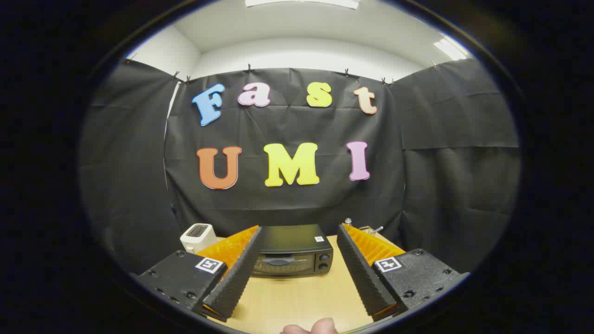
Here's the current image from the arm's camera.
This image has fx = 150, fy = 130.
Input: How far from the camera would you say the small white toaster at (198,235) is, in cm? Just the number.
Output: 51.6
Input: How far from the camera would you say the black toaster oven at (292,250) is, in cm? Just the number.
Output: 45.4
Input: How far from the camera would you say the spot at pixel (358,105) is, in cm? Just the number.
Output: 106.9
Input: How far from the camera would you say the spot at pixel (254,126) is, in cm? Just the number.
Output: 96.3
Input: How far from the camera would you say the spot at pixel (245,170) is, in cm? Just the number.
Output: 93.5
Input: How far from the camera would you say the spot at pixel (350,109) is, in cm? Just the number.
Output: 106.0
